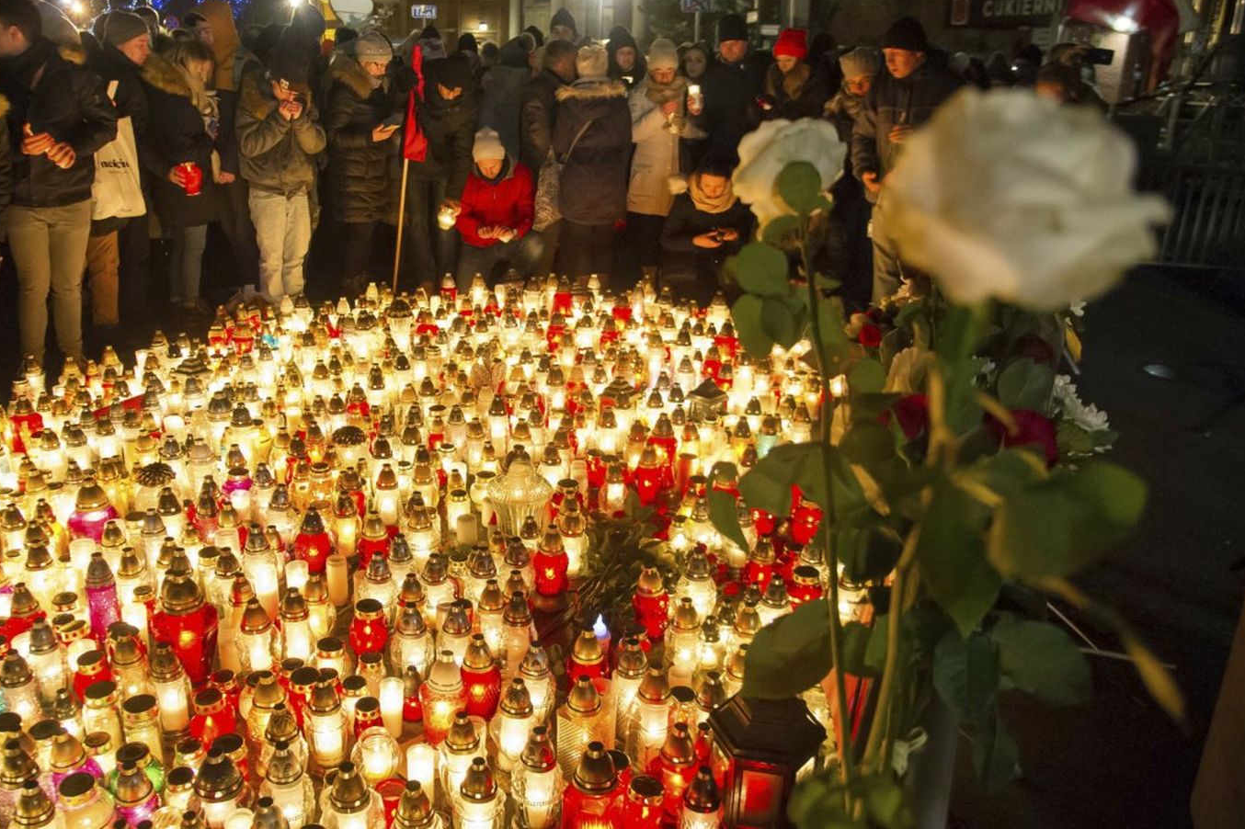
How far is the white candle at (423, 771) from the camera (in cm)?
219.5
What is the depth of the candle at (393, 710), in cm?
243.9
